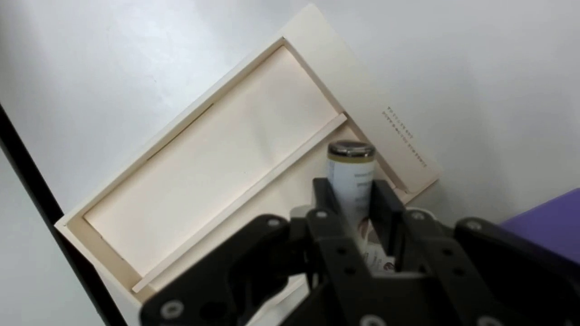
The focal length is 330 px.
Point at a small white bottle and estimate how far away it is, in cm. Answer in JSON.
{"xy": [351, 170], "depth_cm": 15.8}
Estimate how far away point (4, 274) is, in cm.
31.6
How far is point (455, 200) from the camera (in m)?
0.324
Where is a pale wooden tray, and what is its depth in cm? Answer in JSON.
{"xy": [212, 167], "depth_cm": 30.4}
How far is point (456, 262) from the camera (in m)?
0.093
